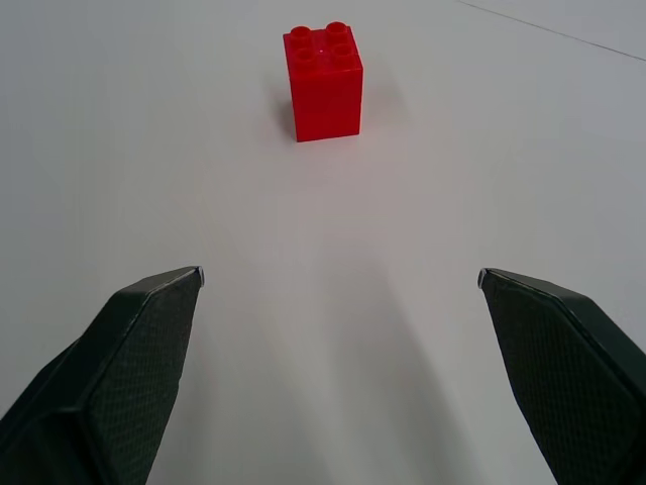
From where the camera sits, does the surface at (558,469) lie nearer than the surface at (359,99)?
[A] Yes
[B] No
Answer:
A
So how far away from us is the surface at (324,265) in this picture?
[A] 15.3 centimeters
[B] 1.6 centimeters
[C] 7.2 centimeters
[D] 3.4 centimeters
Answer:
A
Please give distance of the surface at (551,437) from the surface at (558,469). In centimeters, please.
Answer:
0.5 centimeters
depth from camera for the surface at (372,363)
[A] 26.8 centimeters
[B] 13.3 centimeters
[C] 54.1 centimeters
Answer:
B
